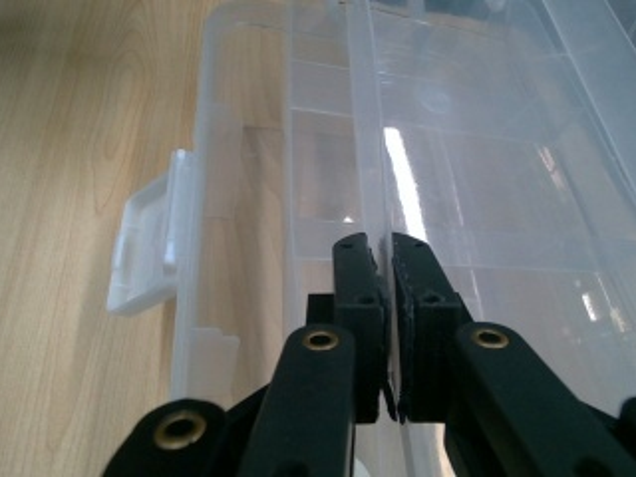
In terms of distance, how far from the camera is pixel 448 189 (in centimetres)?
22.8

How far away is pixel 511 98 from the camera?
0.265m

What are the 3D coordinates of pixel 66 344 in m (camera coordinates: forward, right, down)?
(0.243, -0.137, 0.058)

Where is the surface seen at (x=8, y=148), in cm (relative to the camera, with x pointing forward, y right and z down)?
(30.2, -20.8, -6.1)

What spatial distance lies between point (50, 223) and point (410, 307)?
0.272 metres

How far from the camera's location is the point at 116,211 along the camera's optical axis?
292 millimetres

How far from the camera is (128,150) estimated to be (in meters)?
0.320

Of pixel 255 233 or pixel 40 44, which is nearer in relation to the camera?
pixel 255 233

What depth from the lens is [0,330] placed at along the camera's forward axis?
241 millimetres

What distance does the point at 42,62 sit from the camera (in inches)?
13.74

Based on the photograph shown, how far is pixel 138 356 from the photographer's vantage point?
24.7cm

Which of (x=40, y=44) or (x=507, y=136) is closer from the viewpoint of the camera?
(x=507, y=136)

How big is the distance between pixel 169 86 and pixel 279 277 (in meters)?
0.194

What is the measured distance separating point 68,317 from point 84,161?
115 mm

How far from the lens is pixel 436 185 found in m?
0.228

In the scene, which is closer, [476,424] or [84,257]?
[476,424]

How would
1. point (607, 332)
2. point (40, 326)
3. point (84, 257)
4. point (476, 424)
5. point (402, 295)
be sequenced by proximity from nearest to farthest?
point (476, 424)
point (402, 295)
point (607, 332)
point (40, 326)
point (84, 257)

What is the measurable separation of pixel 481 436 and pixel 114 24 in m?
0.443

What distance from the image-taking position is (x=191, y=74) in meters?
0.376

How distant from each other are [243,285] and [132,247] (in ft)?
0.268

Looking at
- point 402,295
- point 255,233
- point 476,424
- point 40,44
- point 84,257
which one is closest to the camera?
point 476,424

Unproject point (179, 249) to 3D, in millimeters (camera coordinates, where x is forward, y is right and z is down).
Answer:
(178, -55, 4)

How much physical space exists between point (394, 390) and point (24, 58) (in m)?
0.397
